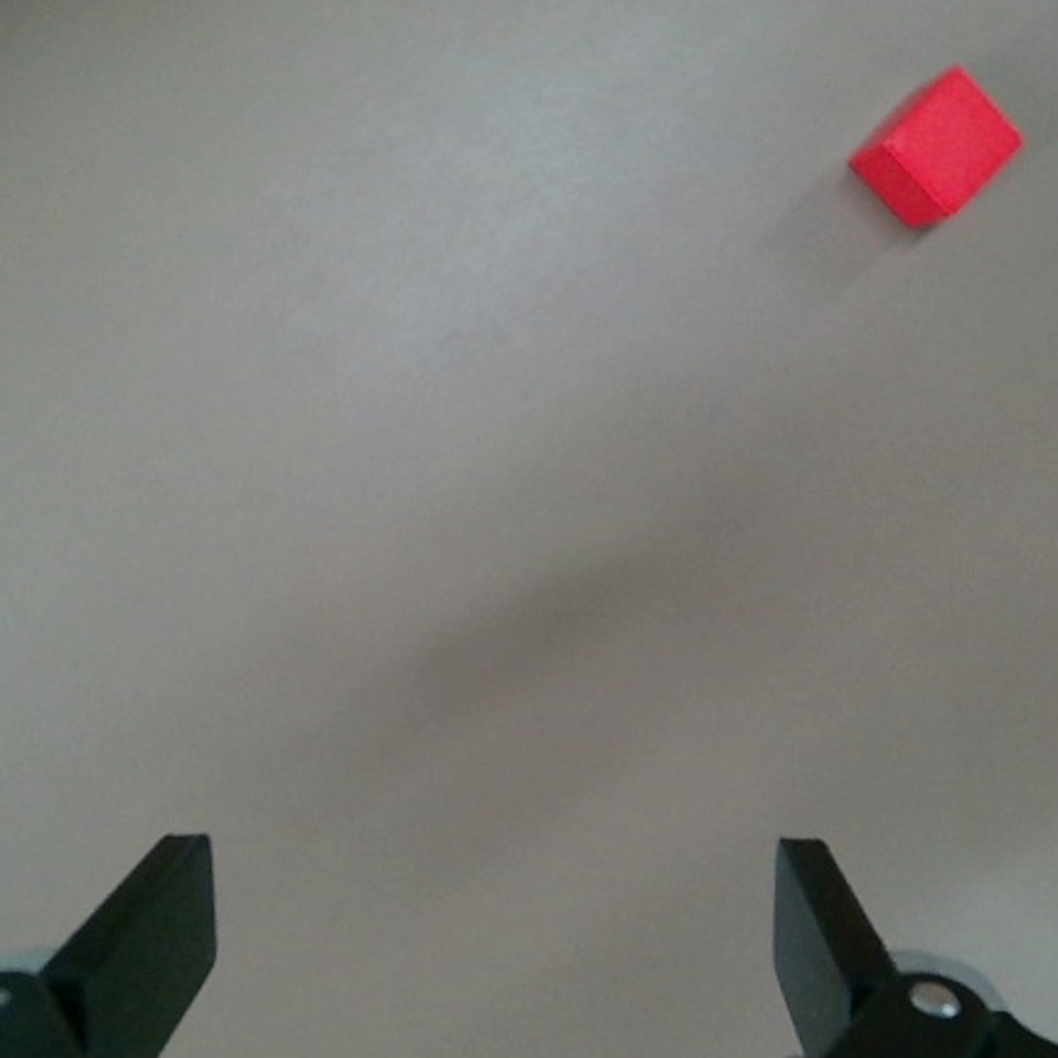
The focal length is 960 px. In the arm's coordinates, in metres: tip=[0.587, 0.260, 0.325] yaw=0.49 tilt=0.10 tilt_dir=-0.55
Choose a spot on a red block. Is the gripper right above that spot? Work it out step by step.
Red block: at (950, 139)
Where the gripper would land: (505, 513)
Gap right in the image ≈ 0.205 m
Gap up in the image ≈ 0.175 m
Image right, in the arm's axes = (cos(yaw), sin(yaw)) = (cos(0.49), sin(0.49)) = (0.882, 0.471)
Image up, in the arm's axes = (-sin(yaw), cos(yaw)) = (-0.471, 0.882)
Move = gap right · image right + gap up · image up = 0.205 · (0.882, 0.471) + 0.175 · (-0.471, 0.882) = (0.098, 0.251) m
Goal = tip + move = (0.587, 0.260) + (0.098, 0.251) = (0.685, 0.511) m
Length of the move = √(0.098² + 0.251²) = 0.269 m
Lined up (within 0.02 m)? 0.269 ≥ 0.02, so no
